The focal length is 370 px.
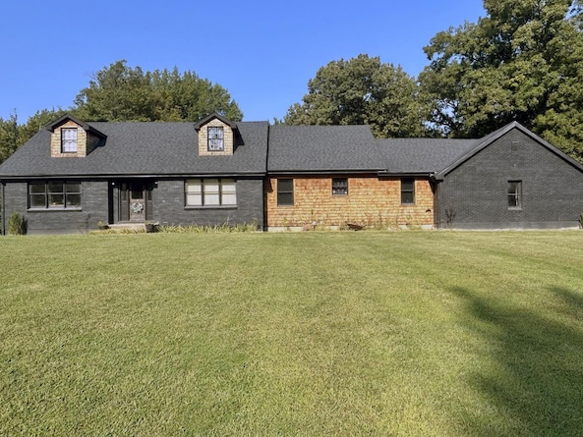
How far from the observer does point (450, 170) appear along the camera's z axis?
17.9 m

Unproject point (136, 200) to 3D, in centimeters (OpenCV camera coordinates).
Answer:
(-768, -88, 1868)

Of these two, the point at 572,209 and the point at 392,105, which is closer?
the point at 572,209

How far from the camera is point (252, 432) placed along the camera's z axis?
2.33m

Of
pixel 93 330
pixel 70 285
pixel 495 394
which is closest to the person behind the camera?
pixel 495 394

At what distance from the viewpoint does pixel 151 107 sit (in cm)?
3640

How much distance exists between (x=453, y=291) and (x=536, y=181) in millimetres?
16352

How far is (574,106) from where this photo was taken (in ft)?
74.1

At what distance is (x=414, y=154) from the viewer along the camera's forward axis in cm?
2038

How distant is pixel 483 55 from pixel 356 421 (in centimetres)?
3265

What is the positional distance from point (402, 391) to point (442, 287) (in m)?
3.18

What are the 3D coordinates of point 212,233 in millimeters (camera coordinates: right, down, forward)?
(-3395, 639, 16255)

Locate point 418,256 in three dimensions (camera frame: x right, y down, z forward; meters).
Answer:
(2.90, 0.88, 8.47)

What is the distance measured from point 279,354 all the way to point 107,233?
1573 centimetres

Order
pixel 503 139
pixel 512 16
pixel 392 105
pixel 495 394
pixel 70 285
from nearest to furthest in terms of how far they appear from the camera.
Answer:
pixel 495 394, pixel 70 285, pixel 503 139, pixel 512 16, pixel 392 105

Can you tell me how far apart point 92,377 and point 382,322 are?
2.81 m

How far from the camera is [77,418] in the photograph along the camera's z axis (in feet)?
8.14

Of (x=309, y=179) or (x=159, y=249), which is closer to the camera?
(x=159, y=249)

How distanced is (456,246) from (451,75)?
23.0 m

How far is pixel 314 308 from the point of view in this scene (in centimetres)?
461

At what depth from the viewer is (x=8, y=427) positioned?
7.88 ft

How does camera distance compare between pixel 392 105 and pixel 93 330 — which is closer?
pixel 93 330

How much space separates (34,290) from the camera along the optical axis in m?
5.37
